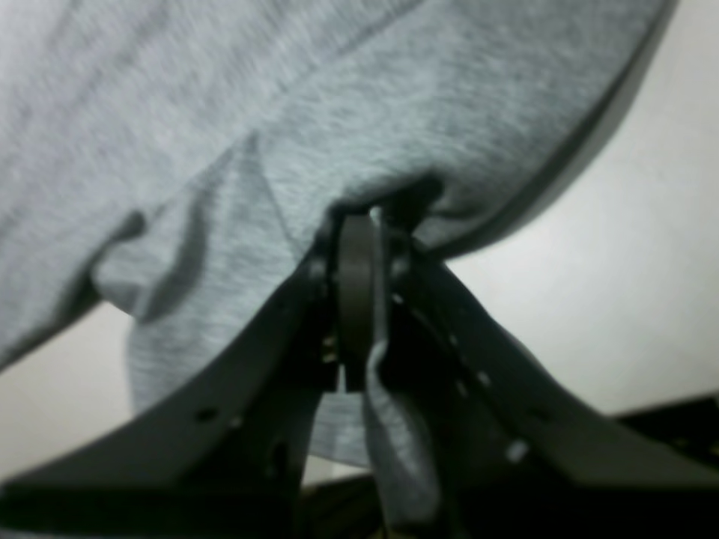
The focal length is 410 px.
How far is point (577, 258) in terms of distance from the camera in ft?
0.34

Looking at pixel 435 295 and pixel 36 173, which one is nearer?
pixel 435 295

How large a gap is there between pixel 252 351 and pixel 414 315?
33 millimetres

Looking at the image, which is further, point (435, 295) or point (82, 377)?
point (82, 377)

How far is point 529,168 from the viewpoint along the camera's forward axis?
0.350 feet

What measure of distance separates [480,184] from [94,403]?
0.19 m

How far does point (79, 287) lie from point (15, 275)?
70 millimetres

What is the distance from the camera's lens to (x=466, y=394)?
0.07 metres

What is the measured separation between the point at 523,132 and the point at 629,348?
0.202 feet

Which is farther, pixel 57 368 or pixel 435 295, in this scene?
pixel 57 368

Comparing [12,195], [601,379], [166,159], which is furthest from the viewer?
[12,195]

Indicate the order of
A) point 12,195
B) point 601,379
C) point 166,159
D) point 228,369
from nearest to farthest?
point 228,369
point 601,379
point 166,159
point 12,195

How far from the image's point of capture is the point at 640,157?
0.10 meters

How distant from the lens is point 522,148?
0.347 ft

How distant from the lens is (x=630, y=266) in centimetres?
9.9

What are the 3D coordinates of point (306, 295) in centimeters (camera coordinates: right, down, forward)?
(-1.1, 0.5, 8.9)

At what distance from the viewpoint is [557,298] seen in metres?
0.11

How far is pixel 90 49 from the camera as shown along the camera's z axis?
25.3cm

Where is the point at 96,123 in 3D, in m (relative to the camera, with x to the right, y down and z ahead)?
(-0.141, -0.079, 0.235)

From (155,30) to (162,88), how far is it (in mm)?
38

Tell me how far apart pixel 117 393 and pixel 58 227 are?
0.339ft

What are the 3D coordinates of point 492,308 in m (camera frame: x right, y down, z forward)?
(0.038, 0.011, 0.114)

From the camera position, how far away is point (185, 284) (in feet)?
0.53
